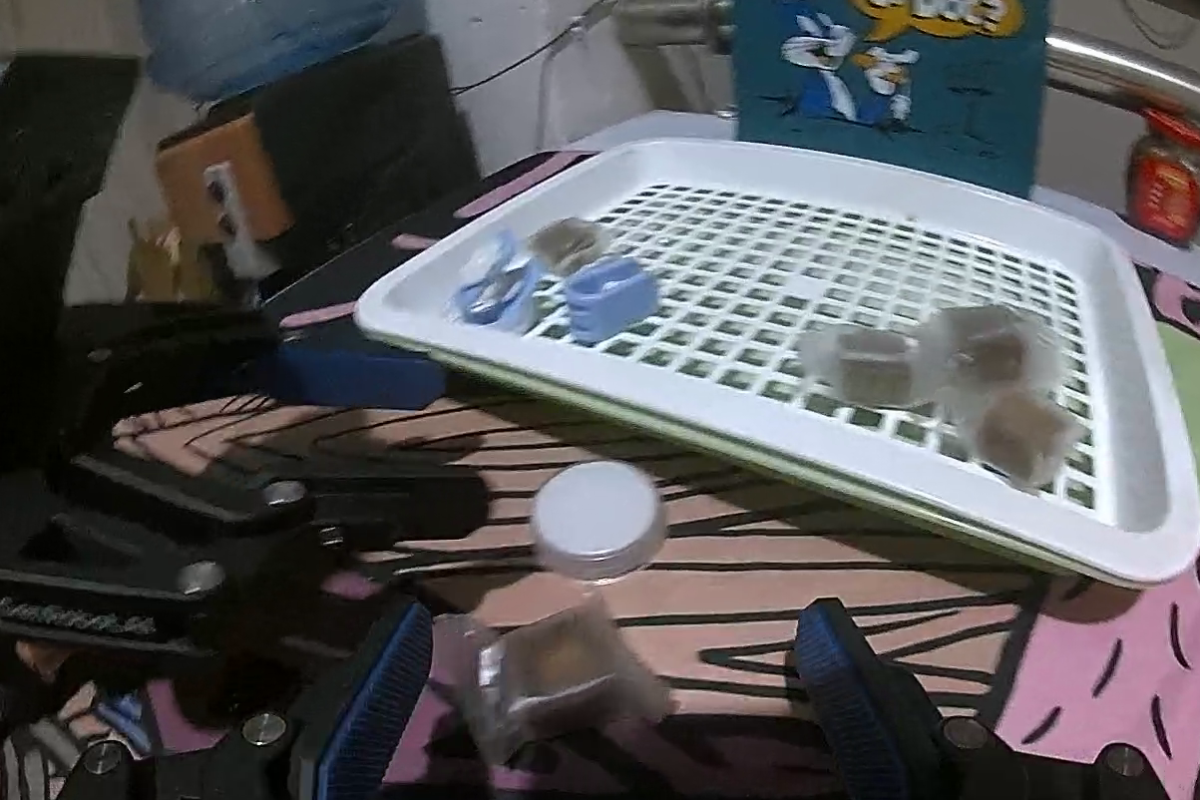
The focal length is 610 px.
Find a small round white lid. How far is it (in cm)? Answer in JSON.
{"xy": [598, 524], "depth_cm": 17.0}
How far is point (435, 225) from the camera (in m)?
0.390
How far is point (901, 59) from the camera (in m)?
0.360
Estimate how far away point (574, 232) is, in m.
0.277
